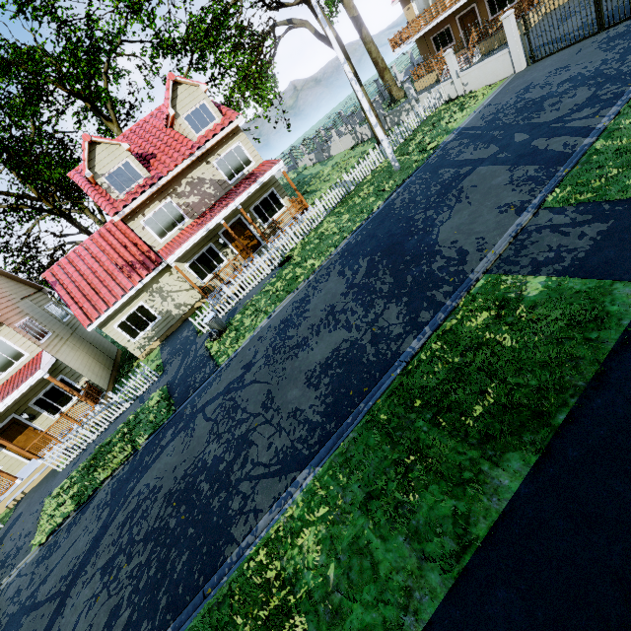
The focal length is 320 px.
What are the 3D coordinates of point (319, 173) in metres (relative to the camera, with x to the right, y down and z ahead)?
(0.39, -12.44, 27.55)

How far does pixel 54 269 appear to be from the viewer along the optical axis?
1780cm

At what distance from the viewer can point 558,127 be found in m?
9.63

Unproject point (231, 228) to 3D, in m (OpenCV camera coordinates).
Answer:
(-4.90, -5.07, 18.34)

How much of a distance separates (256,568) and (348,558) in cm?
175

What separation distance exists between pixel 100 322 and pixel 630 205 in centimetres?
2087

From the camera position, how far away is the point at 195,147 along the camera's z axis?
639 inches

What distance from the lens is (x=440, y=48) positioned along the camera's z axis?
83.1 ft

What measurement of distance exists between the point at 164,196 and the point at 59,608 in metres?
16.0

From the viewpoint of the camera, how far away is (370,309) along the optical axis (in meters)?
8.74

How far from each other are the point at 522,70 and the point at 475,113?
353cm

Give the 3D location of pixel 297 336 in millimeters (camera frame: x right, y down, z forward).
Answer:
(-582, 676, 10062)

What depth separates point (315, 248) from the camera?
14.4m

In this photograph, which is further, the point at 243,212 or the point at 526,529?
the point at 243,212

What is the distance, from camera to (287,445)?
6930 mm

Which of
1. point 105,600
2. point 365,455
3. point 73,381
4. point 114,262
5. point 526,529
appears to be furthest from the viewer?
point 114,262

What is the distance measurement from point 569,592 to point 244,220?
18.8m

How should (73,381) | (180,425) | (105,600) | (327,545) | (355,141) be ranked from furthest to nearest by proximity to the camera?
(355,141) → (73,381) → (180,425) → (105,600) → (327,545)

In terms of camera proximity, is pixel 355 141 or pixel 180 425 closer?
pixel 180 425

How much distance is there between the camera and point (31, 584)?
29.8 feet

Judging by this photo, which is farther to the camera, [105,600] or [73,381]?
[73,381]

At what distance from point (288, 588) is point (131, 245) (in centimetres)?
1835

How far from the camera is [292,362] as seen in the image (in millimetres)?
9164
